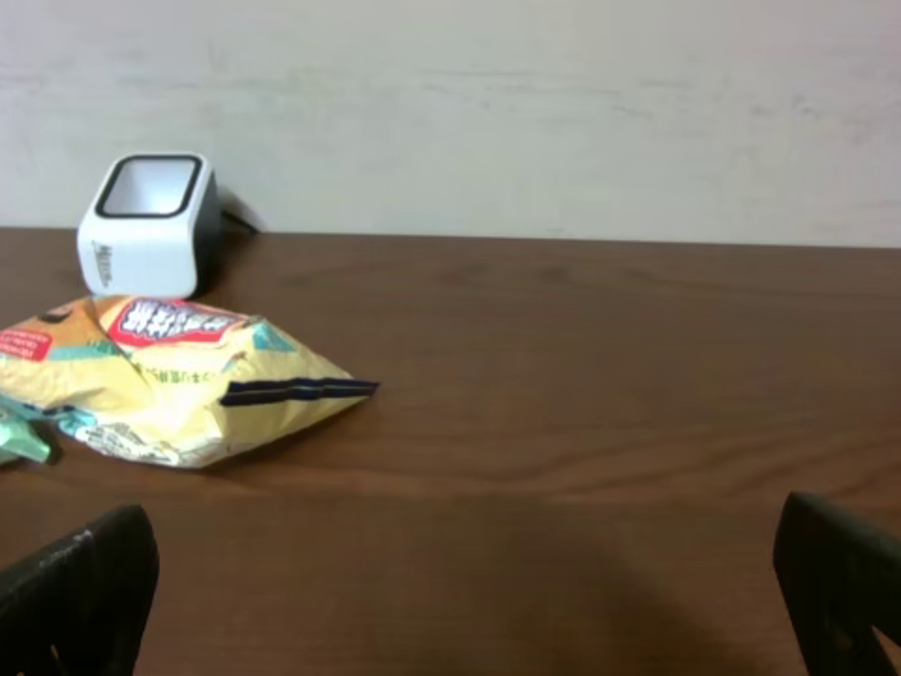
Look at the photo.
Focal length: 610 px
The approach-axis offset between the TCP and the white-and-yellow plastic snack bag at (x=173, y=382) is 21.3 centimetres.
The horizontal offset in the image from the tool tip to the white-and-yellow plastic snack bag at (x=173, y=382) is 15.2 centimetres to the left.
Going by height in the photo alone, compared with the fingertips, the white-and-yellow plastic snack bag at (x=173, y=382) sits higher.
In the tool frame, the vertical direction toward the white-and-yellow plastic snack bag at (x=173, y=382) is down.
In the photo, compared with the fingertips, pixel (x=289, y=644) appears lower.
